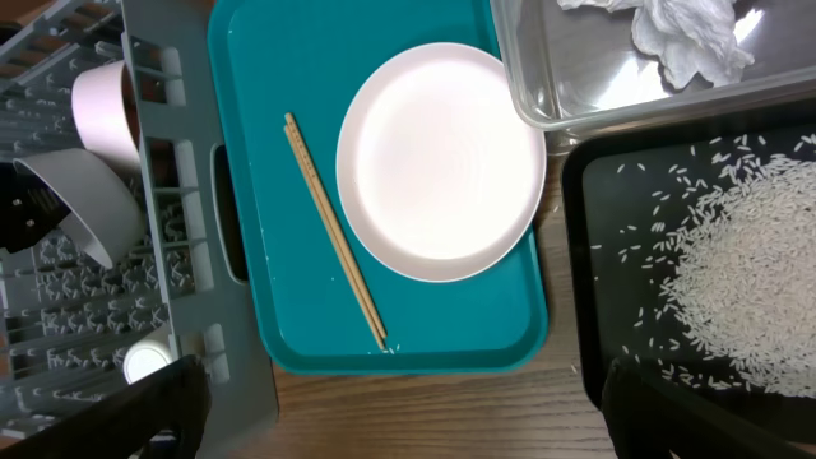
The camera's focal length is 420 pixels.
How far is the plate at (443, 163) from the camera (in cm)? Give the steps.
Real size ≈ 18.9 cm
Edge pixels: (380, 66), (494, 262)
Apparent size = √((494 − 380)² + (262 − 66)²) = 227 px
Depth = focal length × real size / apparent size = 420 × 18.9 / 227 = 35.0 cm
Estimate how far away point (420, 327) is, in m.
0.372
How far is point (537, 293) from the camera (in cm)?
31.4
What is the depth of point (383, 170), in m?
0.374
